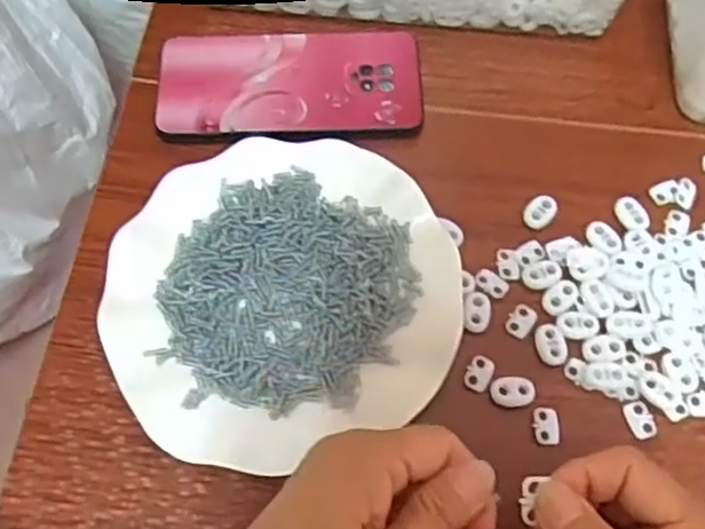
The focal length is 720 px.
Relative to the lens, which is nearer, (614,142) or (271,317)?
(271,317)

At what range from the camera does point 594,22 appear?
470 millimetres

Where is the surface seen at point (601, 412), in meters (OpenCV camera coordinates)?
(0.130, 0.078, 0.378)

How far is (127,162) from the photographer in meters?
0.44

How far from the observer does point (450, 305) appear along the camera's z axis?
0.38 m

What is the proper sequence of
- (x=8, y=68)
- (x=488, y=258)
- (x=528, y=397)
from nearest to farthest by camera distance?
(x=528, y=397) < (x=488, y=258) < (x=8, y=68)

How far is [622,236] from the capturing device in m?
0.41

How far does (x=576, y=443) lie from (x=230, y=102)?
282mm

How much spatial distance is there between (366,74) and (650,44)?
0.643 ft

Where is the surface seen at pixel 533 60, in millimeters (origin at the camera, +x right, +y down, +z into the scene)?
(123, -139, 489)

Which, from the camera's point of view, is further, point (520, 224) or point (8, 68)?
point (8, 68)

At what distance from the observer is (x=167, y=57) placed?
0.47 m

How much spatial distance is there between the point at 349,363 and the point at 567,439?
119 millimetres

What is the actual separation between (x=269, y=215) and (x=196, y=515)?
0.533 feet

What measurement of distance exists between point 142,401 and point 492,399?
179 mm

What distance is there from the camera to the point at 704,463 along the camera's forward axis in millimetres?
367

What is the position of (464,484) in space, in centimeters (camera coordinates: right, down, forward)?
(4.3, 8.5, 27.8)

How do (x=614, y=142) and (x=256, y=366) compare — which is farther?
(x=614, y=142)

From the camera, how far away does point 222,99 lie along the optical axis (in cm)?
45.0

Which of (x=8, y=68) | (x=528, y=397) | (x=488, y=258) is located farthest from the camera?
(x=8, y=68)

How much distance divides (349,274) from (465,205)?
3.40 inches

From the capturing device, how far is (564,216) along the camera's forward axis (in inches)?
16.65

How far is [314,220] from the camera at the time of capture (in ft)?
1.33
